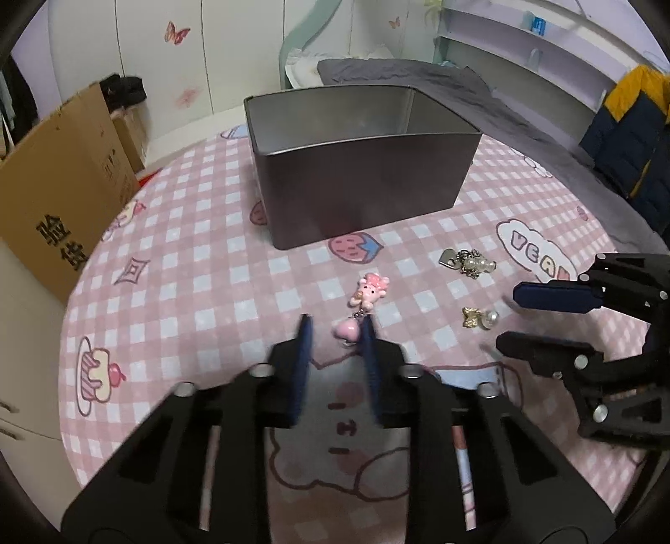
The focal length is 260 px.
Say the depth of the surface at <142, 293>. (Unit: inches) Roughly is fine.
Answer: 5 in.
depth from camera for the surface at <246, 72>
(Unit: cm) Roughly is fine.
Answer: 97 cm.
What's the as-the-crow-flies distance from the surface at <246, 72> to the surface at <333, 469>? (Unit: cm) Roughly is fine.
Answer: 141 cm.
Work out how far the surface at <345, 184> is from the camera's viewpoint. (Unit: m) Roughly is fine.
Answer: 0.13 m.
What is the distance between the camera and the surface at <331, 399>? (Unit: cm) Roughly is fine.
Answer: 10 cm.
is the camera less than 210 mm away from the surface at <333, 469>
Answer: Yes.
